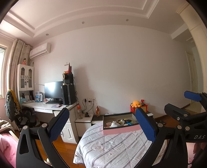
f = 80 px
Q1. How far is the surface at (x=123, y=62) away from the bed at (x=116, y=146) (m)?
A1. 1.58 m

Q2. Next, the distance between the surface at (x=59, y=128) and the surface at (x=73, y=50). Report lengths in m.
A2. 1.93 m

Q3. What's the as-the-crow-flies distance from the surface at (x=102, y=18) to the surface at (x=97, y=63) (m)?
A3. 1.13 m

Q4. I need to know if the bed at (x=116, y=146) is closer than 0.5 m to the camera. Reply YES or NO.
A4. YES

